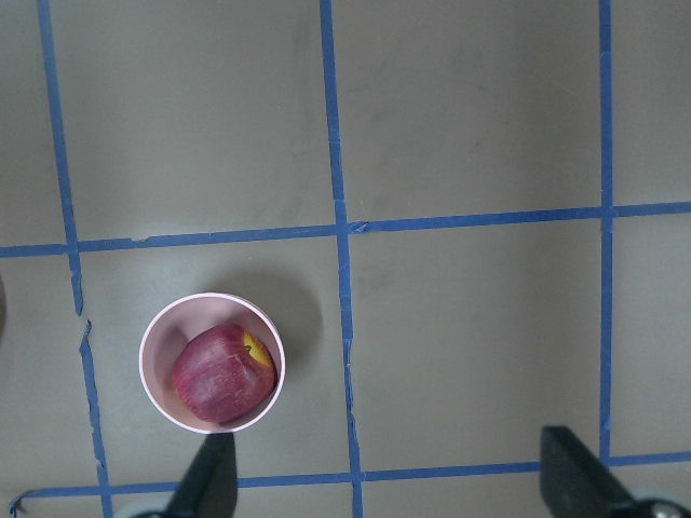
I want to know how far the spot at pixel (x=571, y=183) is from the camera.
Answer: 44.3 cm.
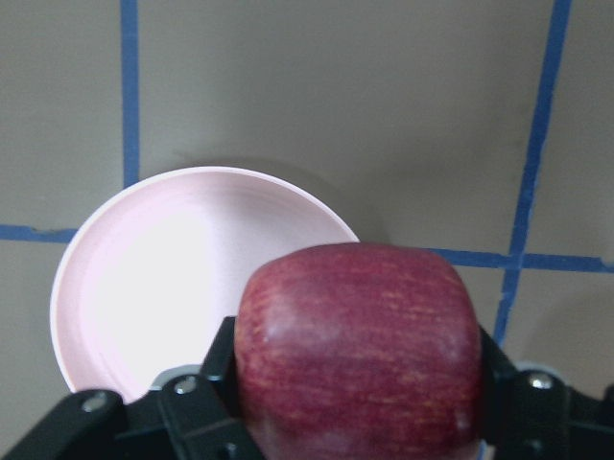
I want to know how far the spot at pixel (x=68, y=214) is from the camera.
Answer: 28.0 cm.
